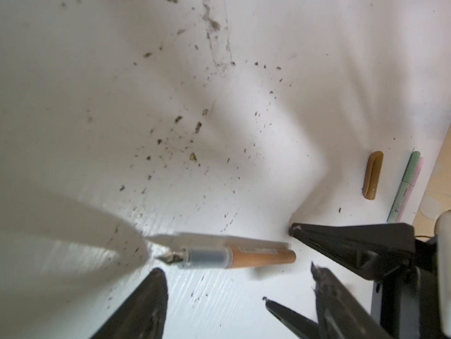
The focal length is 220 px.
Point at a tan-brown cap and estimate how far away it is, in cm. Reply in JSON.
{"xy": [373, 175], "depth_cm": 26.6}
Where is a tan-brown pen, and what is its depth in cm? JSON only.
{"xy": [235, 256], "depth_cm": 13.0}
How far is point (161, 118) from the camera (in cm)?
8.9
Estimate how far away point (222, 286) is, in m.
0.141
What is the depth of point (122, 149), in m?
0.083
